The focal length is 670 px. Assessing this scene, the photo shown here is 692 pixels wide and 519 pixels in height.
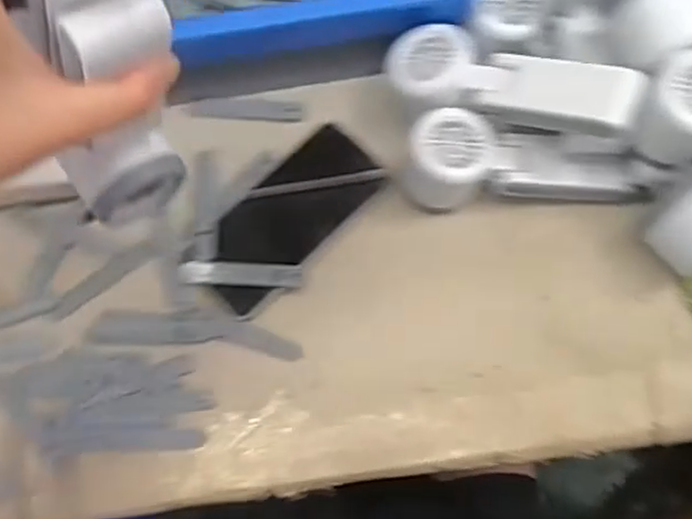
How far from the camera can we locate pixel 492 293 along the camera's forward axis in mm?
494

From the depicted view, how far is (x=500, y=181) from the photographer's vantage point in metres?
0.49

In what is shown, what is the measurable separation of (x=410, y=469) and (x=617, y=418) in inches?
5.90

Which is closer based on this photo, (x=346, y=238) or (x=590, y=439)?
(x=590, y=439)

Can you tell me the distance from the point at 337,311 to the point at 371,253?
4.9cm

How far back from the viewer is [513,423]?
0.46 metres

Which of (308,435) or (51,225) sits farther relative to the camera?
(51,225)

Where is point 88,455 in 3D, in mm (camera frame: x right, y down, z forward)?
(-186, 142, 468)

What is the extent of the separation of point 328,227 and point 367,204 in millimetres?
34

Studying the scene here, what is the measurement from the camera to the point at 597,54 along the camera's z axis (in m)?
0.49

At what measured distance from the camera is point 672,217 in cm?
46.9

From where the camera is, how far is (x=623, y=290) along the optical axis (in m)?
0.49

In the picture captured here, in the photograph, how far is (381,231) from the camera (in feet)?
1.66

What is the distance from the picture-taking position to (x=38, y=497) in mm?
457

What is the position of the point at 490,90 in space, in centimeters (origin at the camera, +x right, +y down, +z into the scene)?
(9.8, -11.2, 47.4)

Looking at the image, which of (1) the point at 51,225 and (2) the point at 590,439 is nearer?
(2) the point at 590,439

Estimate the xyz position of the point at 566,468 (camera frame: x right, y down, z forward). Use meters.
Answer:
(0.373, 0.355, 1.098)

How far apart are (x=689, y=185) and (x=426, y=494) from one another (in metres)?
0.31

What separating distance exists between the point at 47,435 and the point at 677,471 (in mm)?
759

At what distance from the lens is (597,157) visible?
1.582 feet

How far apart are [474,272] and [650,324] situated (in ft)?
0.43
